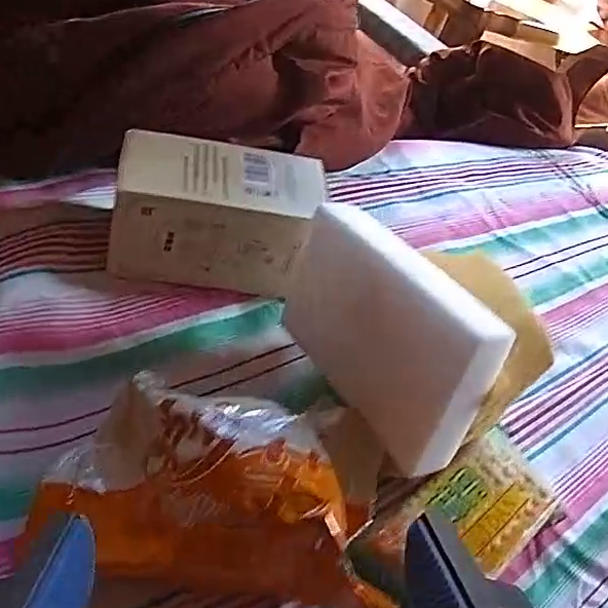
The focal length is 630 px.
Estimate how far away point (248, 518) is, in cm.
18.0
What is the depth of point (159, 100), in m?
0.280
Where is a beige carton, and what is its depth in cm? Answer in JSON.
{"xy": [216, 210], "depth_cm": 26.5}
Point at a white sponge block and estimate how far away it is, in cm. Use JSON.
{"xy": [393, 343], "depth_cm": 21.2}
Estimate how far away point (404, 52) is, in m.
0.649
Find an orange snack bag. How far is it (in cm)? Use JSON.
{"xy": [219, 509], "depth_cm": 18.1}
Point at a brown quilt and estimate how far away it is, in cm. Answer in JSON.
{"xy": [97, 45], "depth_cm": 26.5}
